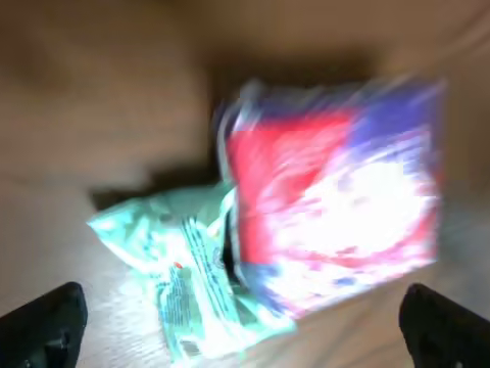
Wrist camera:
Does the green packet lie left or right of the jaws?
left
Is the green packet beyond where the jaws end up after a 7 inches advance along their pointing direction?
nope
